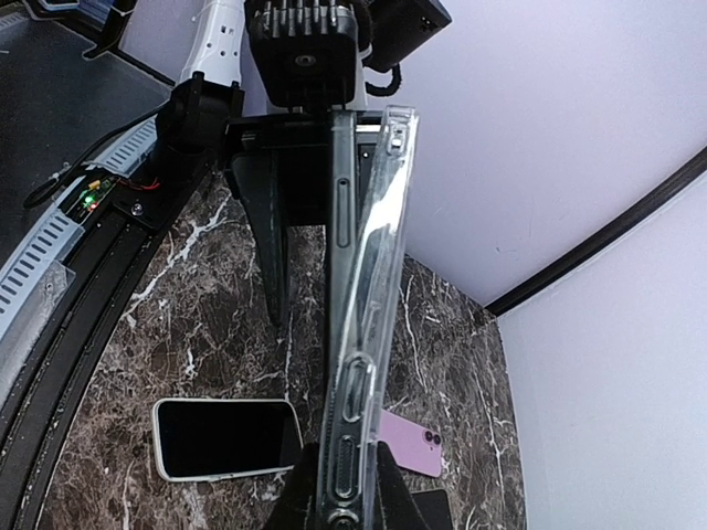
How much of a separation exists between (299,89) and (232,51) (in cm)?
29.9

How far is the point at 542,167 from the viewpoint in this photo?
633 millimetres

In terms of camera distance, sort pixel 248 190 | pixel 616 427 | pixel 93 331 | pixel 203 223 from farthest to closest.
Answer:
pixel 616 427 → pixel 203 223 → pixel 93 331 → pixel 248 190

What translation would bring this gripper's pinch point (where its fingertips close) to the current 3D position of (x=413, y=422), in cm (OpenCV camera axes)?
(9.6, 16.1, 38.7)

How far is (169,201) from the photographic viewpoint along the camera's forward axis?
0.423 m

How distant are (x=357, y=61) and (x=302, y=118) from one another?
0.197 ft

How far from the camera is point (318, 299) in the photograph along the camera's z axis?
1.674ft

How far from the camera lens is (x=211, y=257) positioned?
1.418 feet

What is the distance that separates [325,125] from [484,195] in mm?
594

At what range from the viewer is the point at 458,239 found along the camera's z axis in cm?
77.0

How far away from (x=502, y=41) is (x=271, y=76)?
1.739 ft

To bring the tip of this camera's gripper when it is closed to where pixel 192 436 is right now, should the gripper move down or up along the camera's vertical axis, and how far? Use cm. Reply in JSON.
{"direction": "down", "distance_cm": 9.9}

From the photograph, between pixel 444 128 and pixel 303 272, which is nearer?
pixel 303 272

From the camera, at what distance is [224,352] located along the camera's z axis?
1.236 feet

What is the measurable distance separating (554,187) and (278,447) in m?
0.667

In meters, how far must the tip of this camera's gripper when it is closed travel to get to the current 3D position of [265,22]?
0.130

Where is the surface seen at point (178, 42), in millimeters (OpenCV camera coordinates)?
(-279, -378, 522)

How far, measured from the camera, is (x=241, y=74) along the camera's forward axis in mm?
394

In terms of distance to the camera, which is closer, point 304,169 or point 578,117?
point 304,169

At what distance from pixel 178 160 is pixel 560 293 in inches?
31.38

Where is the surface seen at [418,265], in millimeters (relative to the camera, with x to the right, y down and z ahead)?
(148, -1, 740)

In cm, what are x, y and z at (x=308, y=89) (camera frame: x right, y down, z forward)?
(-1.3, -6.8, 13.5)

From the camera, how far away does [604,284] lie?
26.50 inches

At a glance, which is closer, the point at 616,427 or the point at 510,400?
the point at 616,427

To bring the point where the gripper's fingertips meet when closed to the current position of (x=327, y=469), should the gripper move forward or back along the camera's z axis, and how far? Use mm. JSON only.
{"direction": "back", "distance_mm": 32}

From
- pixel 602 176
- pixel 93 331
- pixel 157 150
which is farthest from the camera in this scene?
pixel 602 176

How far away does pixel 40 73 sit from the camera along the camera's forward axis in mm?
375
